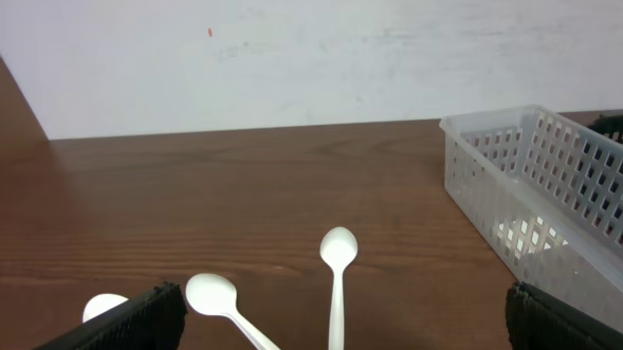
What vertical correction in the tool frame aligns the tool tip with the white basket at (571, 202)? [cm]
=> Down 10.2 centimeters
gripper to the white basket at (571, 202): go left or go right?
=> Right
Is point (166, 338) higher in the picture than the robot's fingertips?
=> No
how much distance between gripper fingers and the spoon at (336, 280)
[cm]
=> 22.1 centimeters
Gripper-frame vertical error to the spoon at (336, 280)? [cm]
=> Down 14.5 centimeters
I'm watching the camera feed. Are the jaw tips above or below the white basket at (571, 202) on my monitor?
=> Below
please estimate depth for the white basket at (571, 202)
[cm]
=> 34.9 centimeters
